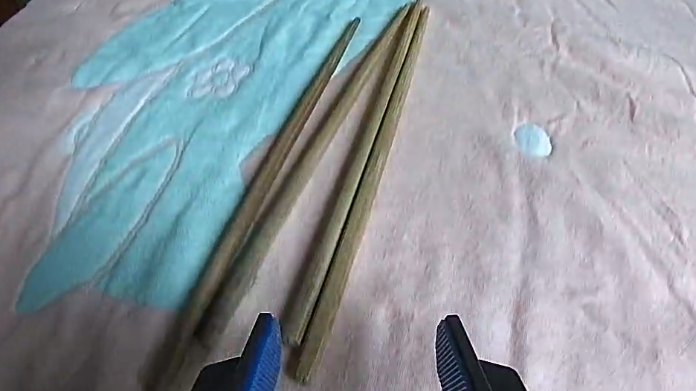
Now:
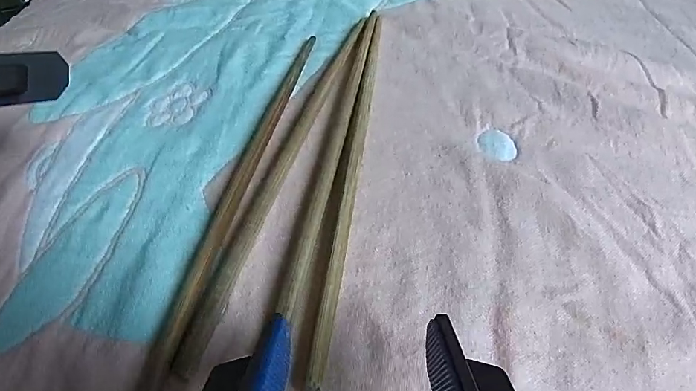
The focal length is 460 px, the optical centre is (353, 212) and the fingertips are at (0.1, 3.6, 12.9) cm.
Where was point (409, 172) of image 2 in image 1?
[443, 161]
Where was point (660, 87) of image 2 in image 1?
out of view
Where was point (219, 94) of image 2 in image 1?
[261, 70]
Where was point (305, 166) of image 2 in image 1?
[341, 148]
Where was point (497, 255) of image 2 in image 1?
[523, 251]
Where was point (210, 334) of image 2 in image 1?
[236, 306]
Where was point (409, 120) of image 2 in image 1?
[447, 109]
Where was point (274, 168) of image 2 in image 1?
[311, 147]
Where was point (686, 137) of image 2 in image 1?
out of view
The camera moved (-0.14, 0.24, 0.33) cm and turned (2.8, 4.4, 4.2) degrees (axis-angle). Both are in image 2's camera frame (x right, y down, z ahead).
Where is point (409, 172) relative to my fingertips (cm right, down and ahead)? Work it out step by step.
Same point in image 1: (443, 161)
Lens distortion: small
Without the rotation = (443, 161) rotated by (-2.8, -4.4, -4.2) degrees = (403, 179)
Shift in y = 179 − 172 = 7 px, too small to triangulate
Depth ≈ 19.8 cm
Right of the camera = (x − centre x) × depth / focal length = (409 − 353) × 19.8 / 460 = 2.4 cm
Down from the camera = (y − centre y) × depth / focal length = (172 − 212) × 19.8 / 460 = -1.7 cm
From the fingertips = (right, down, depth) − fingertips = (2.4, -1.7, 19.8) − (0.1, 3.6, 12.9) = (2.3, -5.3, 6.9) cm
Between the fingers? no
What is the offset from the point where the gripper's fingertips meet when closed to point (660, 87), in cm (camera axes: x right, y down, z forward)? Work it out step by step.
Same point in image 1: out of view, so can't triangulate
Depth ≈ 23.9 cm
Right of the camera ≈ 19.8 cm
Down from the camera ≈ -8.1 cm
From the fingertips = (right, down, depth) − fingertips = (19.8, -8.1, 23.9) − (0.1, 3.6, 12.9) = (19.7, -11.7, 11.0) cm
Between the fingers? no
